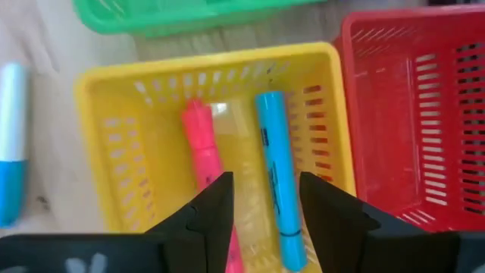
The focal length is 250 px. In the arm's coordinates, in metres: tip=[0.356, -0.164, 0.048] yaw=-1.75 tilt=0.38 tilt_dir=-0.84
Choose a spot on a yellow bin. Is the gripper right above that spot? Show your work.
Yellow bin: at (133, 95)
Spot straight below the gripper: (238, 160)
Error right in the picture ≈ -0.059 m
Error up in the picture ≈ 0.038 m
Picture right, in the arm's axes = (cos(yaw), sin(yaw)) = (cos(-1.75), sin(-1.75)) = (-0.178, -0.984)
Picture up, in the arm's axes = (-sin(yaw), cos(yaw)) = (0.984, -0.178)
Move = error right × picture right + error up × picture up = -0.059 × (-0.178, -0.984) + 0.038 × (0.984, -0.178) = (0.048, 0.051) m
Goal = tip + move = (0.356, -0.164) + (0.048, 0.051) = (0.404, -0.113) m
Length of the move = √(0.048² + 0.051²) = 0.070 m
Lined up (within 0.02 m)? 0.070 ≥ 0.02, so no
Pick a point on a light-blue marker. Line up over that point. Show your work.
Light-blue marker: at (270, 101)
Spot straight below the gripper: (238, 160)
Error right in the picture ≈ 0.014 m
Error up in the picture ≈ 0.038 m
Picture right, in the arm's axes = (cos(yaw), sin(yaw)) = (cos(-1.75), sin(-1.75)) = (-0.178, -0.984)
Picture up, in the arm's axes = (-sin(yaw), cos(yaw)) = (0.984, -0.178)
Move = error right × picture right + error up × picture up = 0.014 × (-0.178, -0.984) + 0.038 × (0.984, -0.178) = (0.035, -0.021) m
Goal = tip + move = (0.356, -0.164) + (0.035, -0.021) = (0.391, -0.185) m
Length of the move = √(0.035² + (-0.021)²) = 0.041 m
Already lined up (within 0.02 m)? 0.041 ≥ 0.02, so no
